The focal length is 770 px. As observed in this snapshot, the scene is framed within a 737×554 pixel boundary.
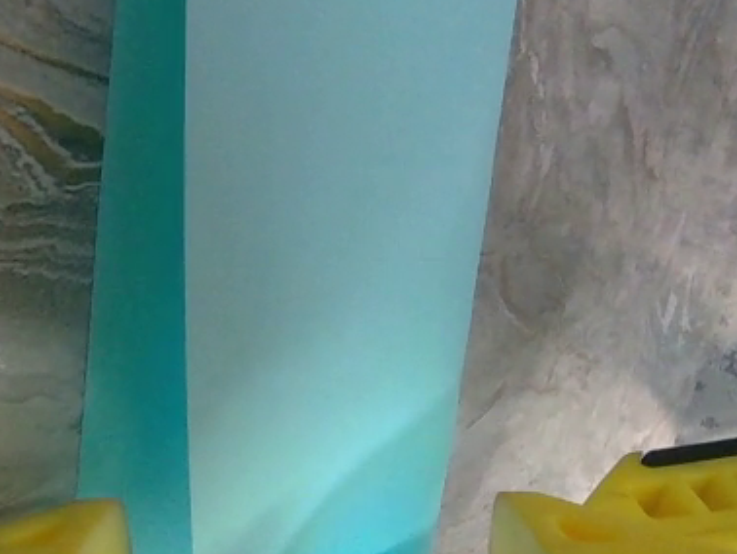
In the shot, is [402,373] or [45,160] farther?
[402,373]

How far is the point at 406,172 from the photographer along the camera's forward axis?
0.13m

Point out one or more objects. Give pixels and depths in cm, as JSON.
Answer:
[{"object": "paper", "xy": [324, 229], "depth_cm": 11.8}]

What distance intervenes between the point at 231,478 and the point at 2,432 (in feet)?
0.13

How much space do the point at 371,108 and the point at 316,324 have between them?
0.116ft

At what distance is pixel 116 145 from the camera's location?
8.5 cm

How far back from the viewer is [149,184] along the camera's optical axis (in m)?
0.09

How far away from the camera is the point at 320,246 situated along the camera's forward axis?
0.12 m

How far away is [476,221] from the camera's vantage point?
16.6 cm

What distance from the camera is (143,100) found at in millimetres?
85

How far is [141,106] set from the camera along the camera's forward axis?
0.280 ft

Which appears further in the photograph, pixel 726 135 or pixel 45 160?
pixel 726 135

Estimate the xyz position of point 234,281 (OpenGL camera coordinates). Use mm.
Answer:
(-18, -1, -104)

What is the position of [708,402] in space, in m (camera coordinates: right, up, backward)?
(0.296, -0.109, -0.702)

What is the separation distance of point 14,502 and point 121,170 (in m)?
0.04

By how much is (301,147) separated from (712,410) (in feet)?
2.24

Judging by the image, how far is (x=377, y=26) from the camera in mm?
116

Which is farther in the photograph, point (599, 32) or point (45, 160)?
point (599, 32)
